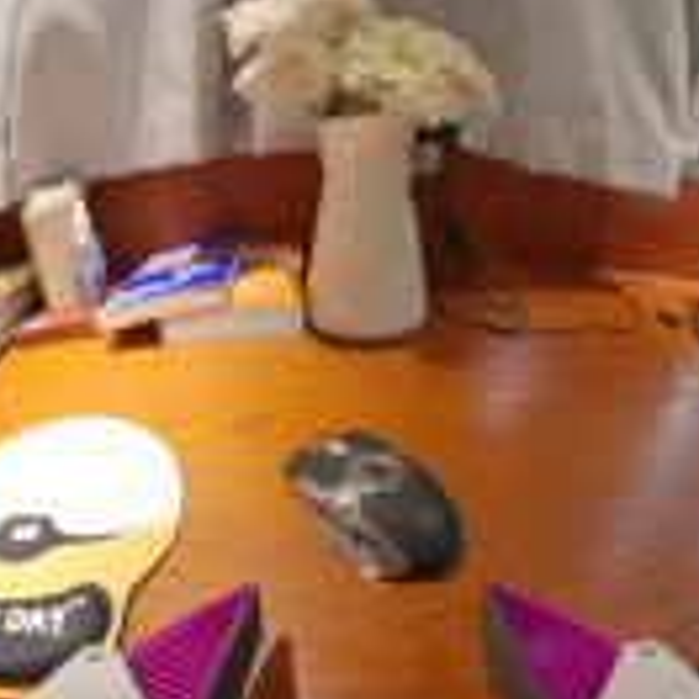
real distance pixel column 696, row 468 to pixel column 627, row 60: 0.516m
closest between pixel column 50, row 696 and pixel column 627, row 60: pixel column 50, row 696
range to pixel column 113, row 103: 0.462m
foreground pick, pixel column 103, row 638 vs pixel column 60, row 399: pixel column 103, row 638
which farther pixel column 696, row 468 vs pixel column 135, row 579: pixel column 696, row 468
